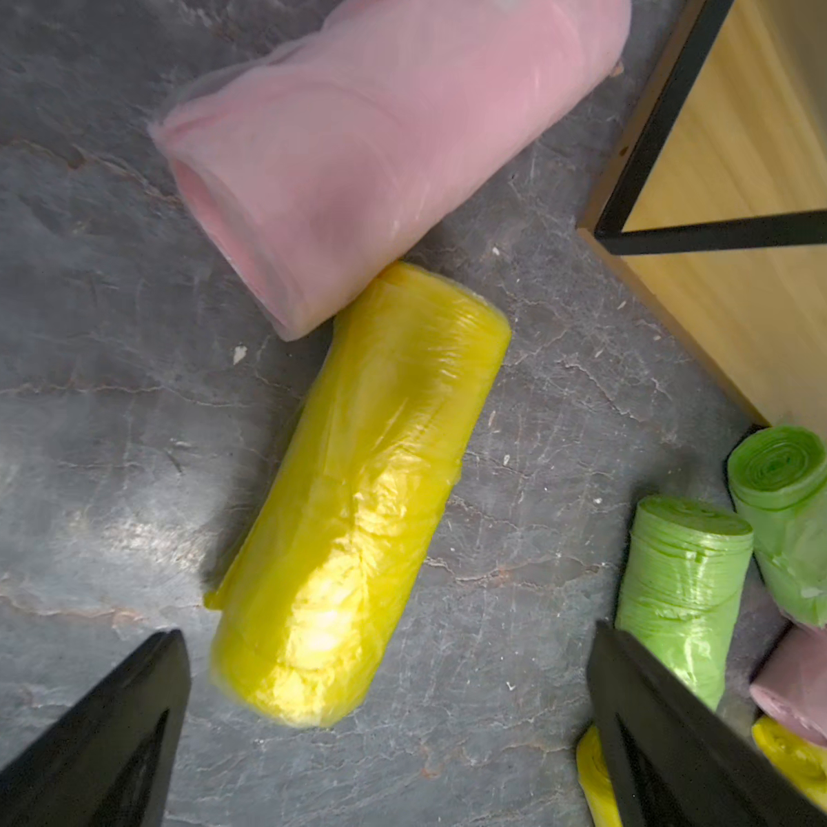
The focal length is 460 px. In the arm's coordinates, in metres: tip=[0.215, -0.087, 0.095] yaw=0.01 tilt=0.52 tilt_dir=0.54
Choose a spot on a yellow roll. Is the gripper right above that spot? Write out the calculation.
Yellow roll: at (358, 501)
Going straight down, the gripper lands at: (316, 559)
Offset right in the picture ≈ 0.013 m
Offset up in the picture ≈ 0.015 m
Picture right, in the arm's axes = (cos(yaw), sin(yaw)) = (cos(0.01), sin(0.01)) = (1.000, 0.010)
Picture up, in the arm's axes = (-sin(yaw), cos(yaw)) = (-0.010, 1.000)
Move = offset right × picture right + offset up × picture up = 0.013 × (1.000, 0.010) + 0.015 × (-0.010, 1.000) = (0.013, 0.015) m
Goal = tip + move = (0.215, -0.087) + (0.013, 0.015) = (0.228, -0.072) m
Distance to move = √(0.013² + 0.015²) = 0.01985 m
Lined up (within 0.02 m)? 0.01985 < 0.02, so yes
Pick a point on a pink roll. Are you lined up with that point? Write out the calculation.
Pink roll: at (380, 143)
Going straight down, the gripper lands at: (316, 559)
Offset right in the picture ≈ 0.018 m
Offset up in the picture ≈ 0.103 m
Picture right, in the arm's axes = (cos(yaw), sin(yaw)) = (cos(0.01), sin(0.01)) = (1.000, 0.010)
Picture up, in the arm's axes = (-sin(yaw), cos(yaw)) = (-0.010, 1.000)
Move = offset right × picture right + offset up × picture up = 0.018 × (1.000, 0.010) + 0.103 × (-0.010, 1.000) = (0.017, 0.103) m
Goal = tip + move = (0.215, -0.087) + (0.017, 0.103) = (0.232, 0.016) m
Distance to move = √(0.017² + 0.103²) = 0.104 m
Lined up (within 0.02 m)? 0.104 ≥ 0.02, so no
